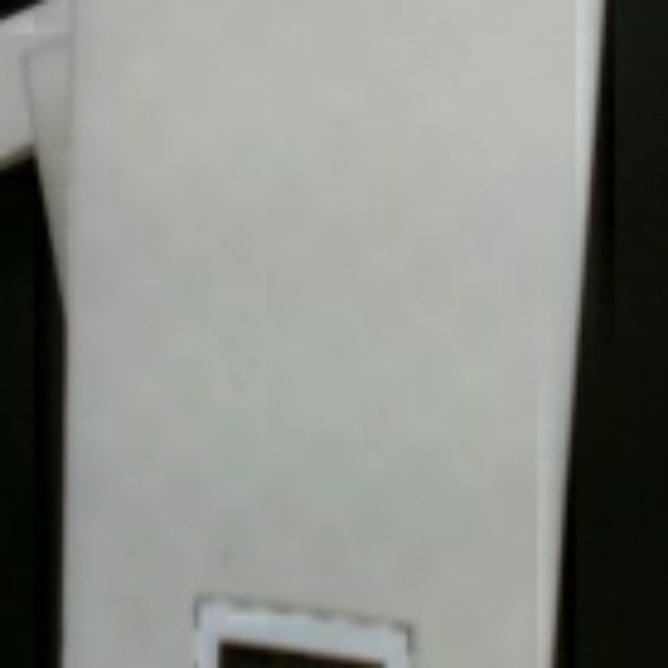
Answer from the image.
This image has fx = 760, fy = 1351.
### what depth is the spot at pixel (x=171, y=578) at
8.9 cm

### what depth is the spot at pixel (x=167, y=2) at
8.4 cm

### what depth is the spot at pixel (x=433, y=394) at
8.8 cm

### what depth is the spot at pixel (x=646, y=157) at
25.9 cm

### what depth is the spot at pixel (x=94, y=55) at
8.4 cm

### what depth is the spot at pixel (x=660, y=520) at
26.9 cm

### Give the 3D distance separating the spot at pixel (x=278, y=234) and the spot at pixel (x=646, y=157).
20.7 cm

### Work out how far the spot at pixel (x=278, y=234) is from the camera's viewpoint.
8.6 cm

